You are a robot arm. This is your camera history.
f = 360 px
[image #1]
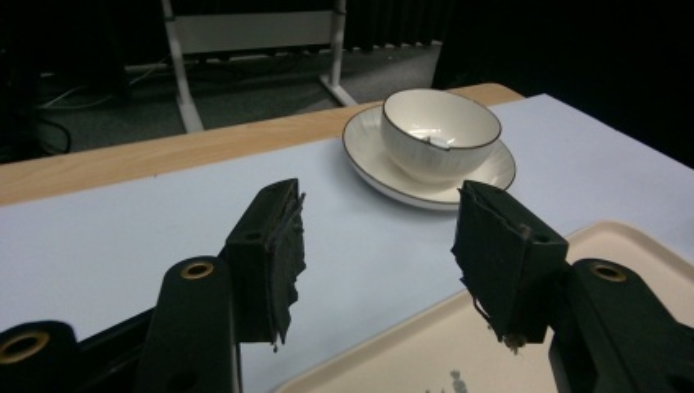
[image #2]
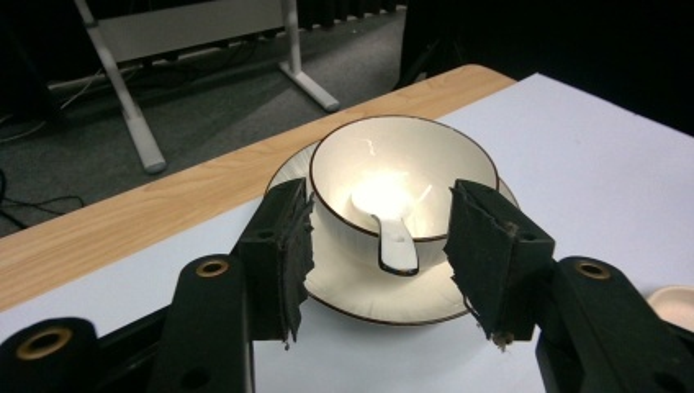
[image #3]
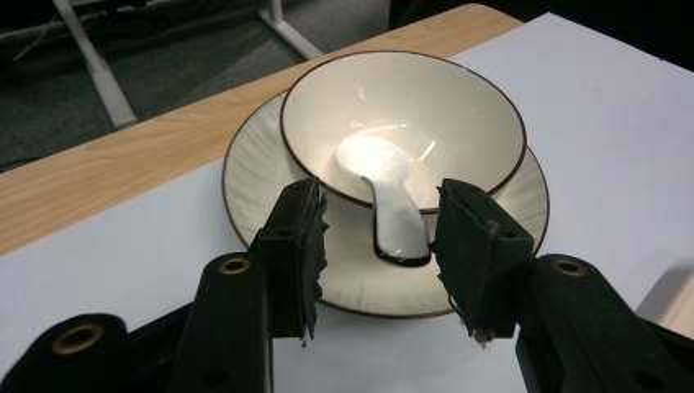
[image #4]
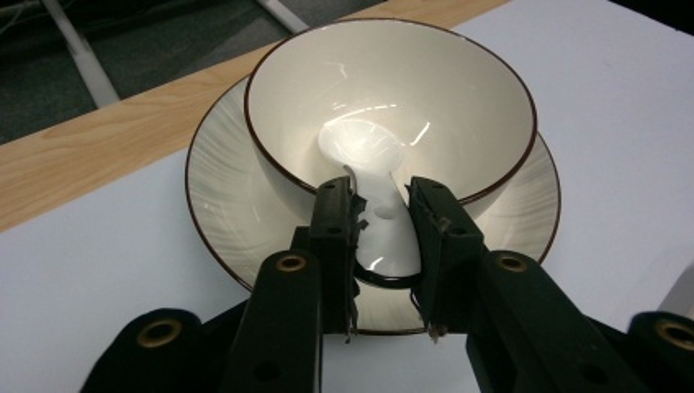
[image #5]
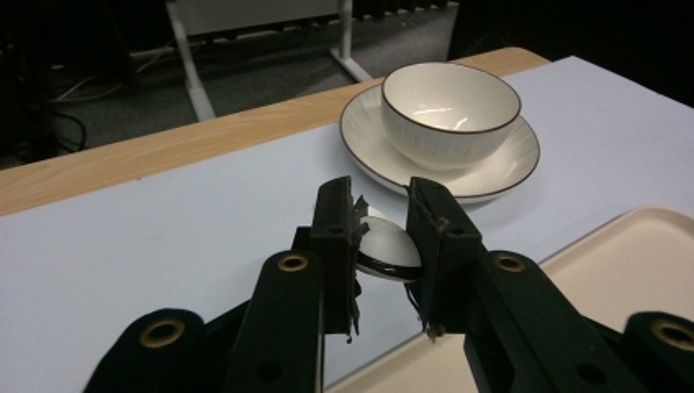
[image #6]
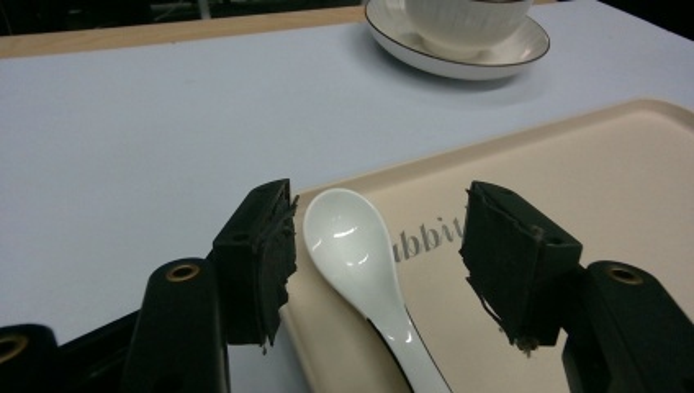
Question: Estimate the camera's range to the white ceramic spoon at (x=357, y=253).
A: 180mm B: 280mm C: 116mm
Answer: A

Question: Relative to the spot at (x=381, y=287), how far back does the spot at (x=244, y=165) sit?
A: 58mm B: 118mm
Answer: A

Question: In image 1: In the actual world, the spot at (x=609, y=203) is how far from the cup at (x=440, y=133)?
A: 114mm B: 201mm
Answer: B

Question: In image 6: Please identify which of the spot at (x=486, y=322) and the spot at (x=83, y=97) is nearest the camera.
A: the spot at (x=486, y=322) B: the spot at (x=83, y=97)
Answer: A

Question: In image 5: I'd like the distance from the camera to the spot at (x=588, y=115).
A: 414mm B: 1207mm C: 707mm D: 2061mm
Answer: A

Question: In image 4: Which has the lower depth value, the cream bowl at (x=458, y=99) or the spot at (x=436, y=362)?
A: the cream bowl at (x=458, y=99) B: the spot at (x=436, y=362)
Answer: B

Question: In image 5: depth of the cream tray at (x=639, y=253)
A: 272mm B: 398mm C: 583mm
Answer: A

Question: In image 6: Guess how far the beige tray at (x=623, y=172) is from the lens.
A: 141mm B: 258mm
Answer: B

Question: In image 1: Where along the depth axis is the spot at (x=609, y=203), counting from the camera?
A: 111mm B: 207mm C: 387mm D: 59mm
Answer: C

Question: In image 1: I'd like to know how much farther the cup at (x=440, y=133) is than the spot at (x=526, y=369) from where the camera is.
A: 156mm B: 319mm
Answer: A

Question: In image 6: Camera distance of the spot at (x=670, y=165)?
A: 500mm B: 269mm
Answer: B

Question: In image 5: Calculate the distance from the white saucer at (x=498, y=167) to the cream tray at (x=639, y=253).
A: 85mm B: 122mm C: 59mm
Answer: B

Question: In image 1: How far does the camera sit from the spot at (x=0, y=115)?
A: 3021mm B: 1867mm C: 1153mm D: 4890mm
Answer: C

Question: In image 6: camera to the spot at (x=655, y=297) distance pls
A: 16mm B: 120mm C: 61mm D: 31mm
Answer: C

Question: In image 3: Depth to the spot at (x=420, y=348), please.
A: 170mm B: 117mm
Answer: A

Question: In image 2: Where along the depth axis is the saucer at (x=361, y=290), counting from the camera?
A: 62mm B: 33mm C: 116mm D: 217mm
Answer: D

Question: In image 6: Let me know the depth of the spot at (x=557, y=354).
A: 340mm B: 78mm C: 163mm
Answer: C

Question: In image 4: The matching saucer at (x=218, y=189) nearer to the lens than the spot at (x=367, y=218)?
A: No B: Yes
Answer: A

